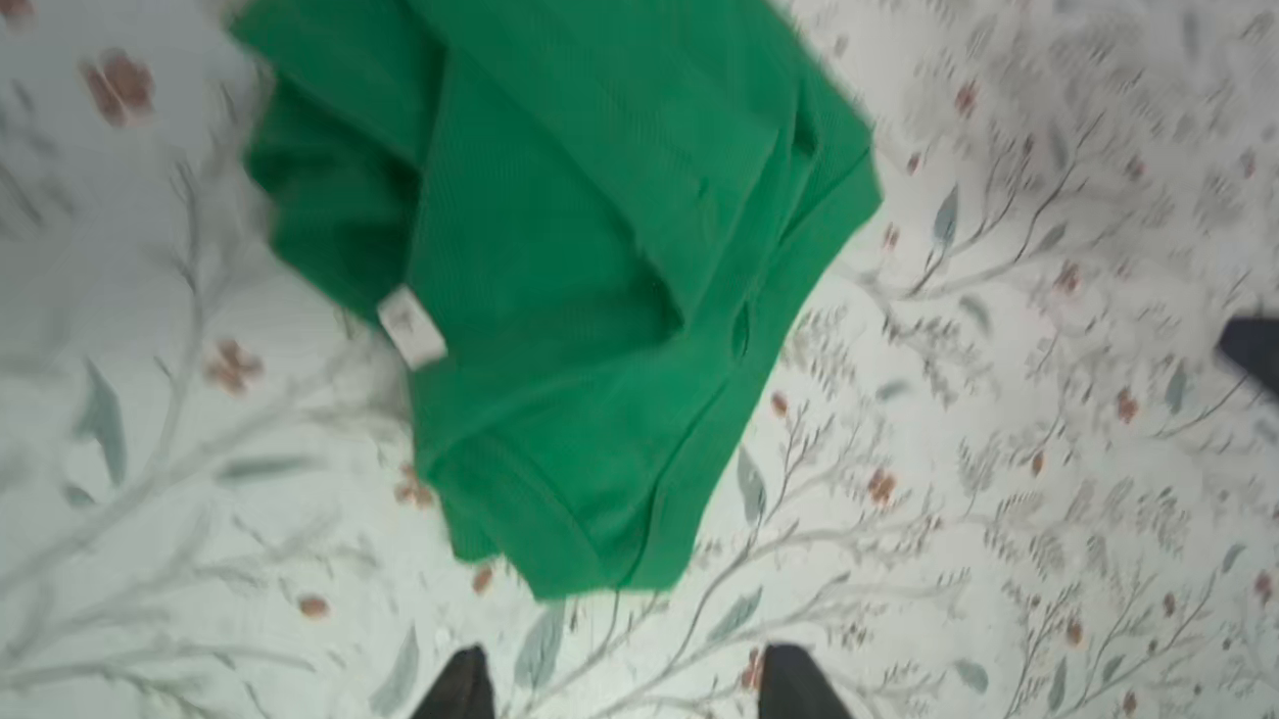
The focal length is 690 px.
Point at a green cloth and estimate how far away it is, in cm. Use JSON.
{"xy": [560, 139], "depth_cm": 19.8}
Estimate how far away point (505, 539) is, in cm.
20.8
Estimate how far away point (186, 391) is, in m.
0.192
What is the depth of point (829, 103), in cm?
26.3
